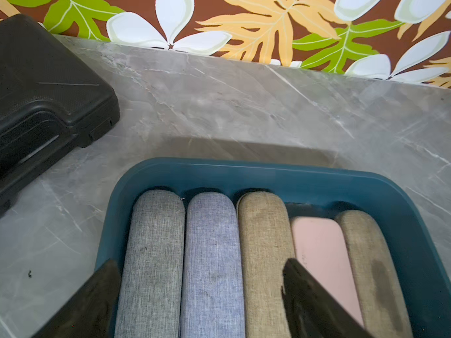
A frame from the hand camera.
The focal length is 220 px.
Aligning the TCP with the pink case at (x=318, y=238) requires a shift to the right.
To line up with the teal tub at (x=336, y=190), the gripper must shift right.
The approach-axis offset between the TCP and the pink case at (x=318, y=238) is thirteen centimetres.
The gripper's remaining advance to be level with the teal tub at (x=336, y=190) is eighteen centimetres.
